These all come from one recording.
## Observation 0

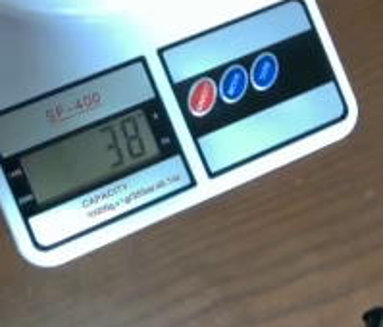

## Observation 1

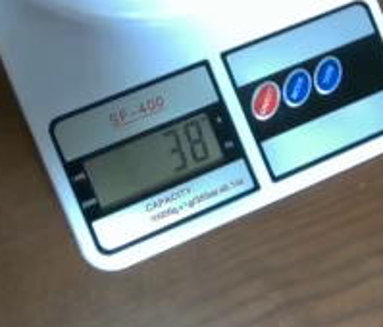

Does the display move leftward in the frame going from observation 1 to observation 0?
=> yes
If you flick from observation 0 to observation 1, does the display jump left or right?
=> right
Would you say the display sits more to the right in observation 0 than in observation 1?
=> no
